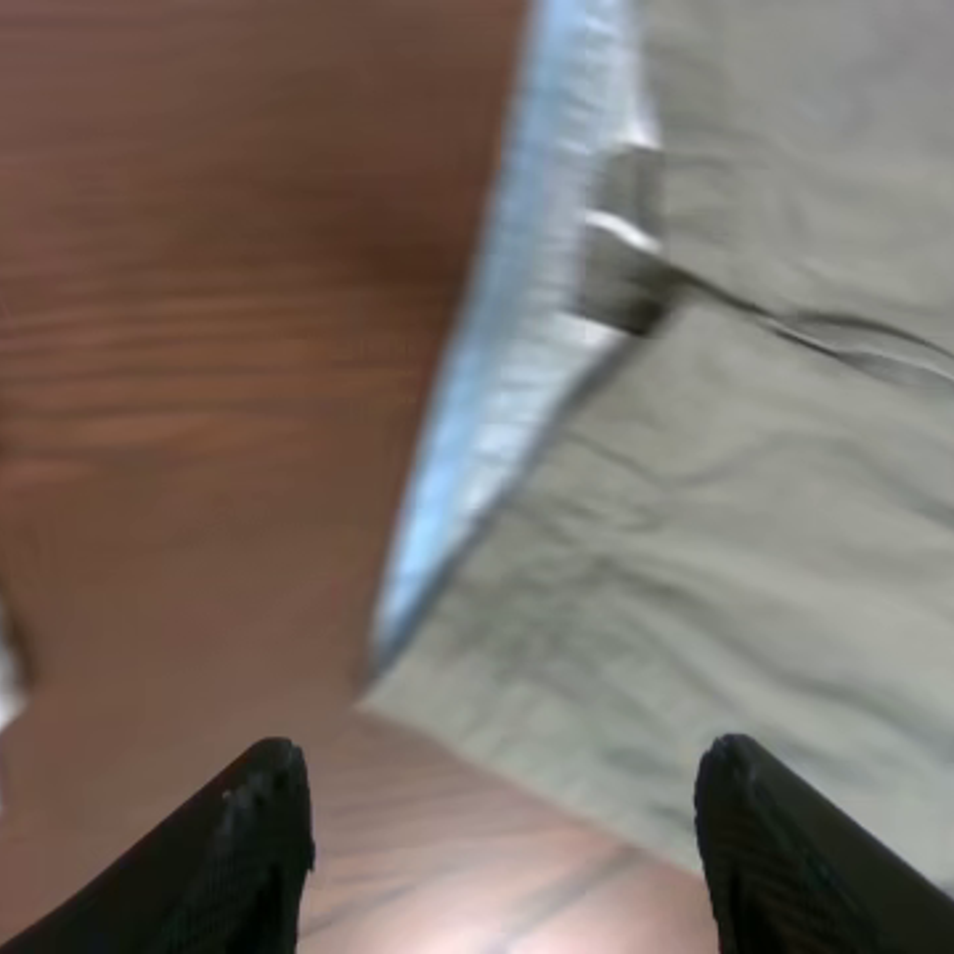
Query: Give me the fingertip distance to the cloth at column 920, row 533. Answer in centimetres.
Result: 32.1 centimetres
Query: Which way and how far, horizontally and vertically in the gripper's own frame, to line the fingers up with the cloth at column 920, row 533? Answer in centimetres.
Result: 17.5 centimetres to the right, then 10.9 centimetres down
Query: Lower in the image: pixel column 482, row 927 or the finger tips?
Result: pixel column 482, row 927
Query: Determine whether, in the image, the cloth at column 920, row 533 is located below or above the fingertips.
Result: above
